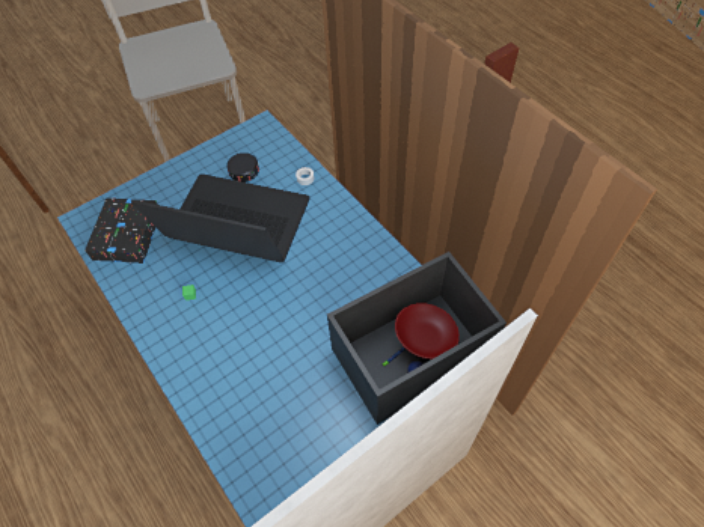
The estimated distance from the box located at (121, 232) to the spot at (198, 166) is 30 centimeters.
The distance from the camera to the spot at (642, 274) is 237 centimeters.
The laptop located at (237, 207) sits 153 centimeters from the camera.
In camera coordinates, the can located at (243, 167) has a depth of 157 centimeters.
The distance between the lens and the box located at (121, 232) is 145 centimeters.
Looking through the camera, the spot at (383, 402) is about 112 centimeters away.
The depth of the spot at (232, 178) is 159 centimeters.
